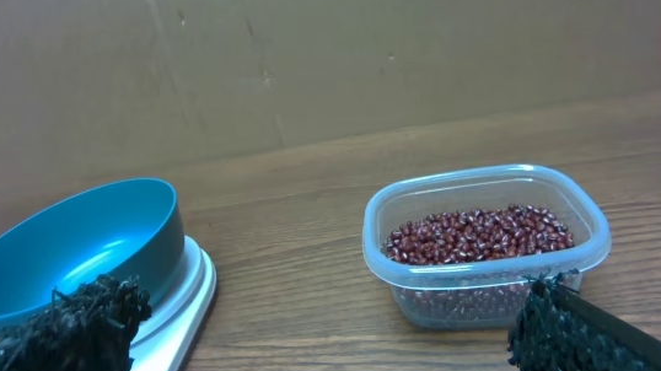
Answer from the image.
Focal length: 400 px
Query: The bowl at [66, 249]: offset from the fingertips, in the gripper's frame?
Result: 25.3 centimeters left; 16.5 centimeters down; 22.9 centimeters forward
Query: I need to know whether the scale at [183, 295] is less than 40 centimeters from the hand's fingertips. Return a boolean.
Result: True
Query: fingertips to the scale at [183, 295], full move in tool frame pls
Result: 12.4 centimeters left; 16.9 centimeters down; 17.7 centimeters forward
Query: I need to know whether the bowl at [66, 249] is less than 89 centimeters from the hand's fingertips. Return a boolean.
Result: True
